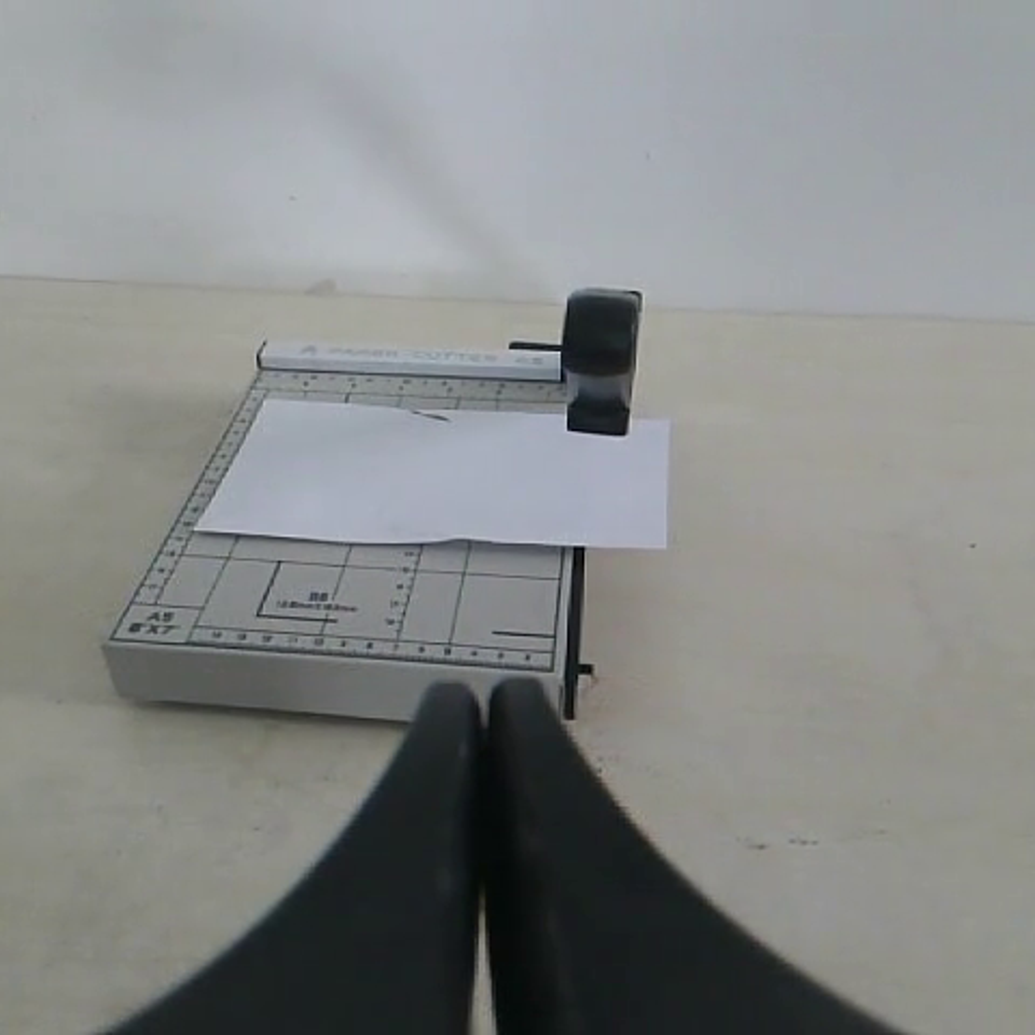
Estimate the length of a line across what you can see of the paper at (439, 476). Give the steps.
Physical size: about 20.0 cm
Edges: (232, 467), (667, 487)
Apparent size = sqrt((667 - 232)^2 + (487 - 467)^2) = 435 px
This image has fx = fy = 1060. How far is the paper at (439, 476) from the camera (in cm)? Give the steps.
Distance from the camera = focal length * physical size / apparent size = 1060 * 20.0 / 435 = 48.7 cm
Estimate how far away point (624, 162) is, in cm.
62.9
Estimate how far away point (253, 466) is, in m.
0.496
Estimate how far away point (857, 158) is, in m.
0.608
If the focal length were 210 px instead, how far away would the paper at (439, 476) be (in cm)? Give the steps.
Distance from the camera = focal length * physical size / apparent size = 210 * 20.0 / 435 = 9.7 cm
